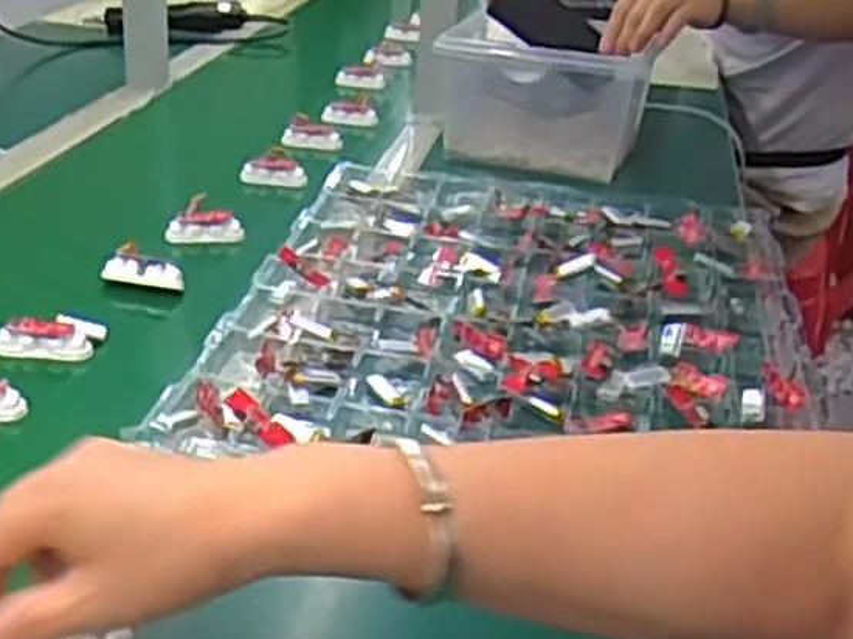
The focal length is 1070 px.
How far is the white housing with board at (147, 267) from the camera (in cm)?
77.9
